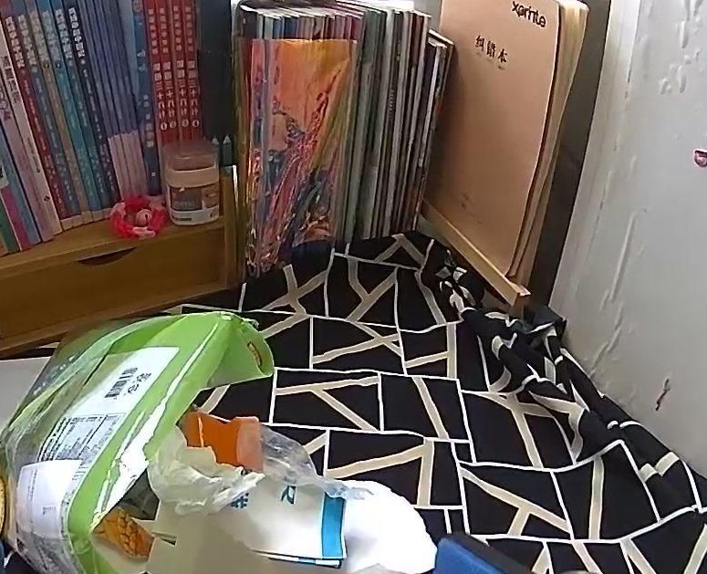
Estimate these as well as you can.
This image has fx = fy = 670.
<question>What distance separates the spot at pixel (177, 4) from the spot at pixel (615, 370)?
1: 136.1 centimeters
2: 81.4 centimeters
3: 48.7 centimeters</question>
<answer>3</answer>
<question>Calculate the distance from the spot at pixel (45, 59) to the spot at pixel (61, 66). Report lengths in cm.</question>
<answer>1.6 centimeters.</answer>
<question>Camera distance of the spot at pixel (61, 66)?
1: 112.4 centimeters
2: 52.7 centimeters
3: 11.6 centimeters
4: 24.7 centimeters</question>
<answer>2</answer>
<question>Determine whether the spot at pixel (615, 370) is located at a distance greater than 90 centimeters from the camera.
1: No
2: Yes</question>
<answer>1</answer>
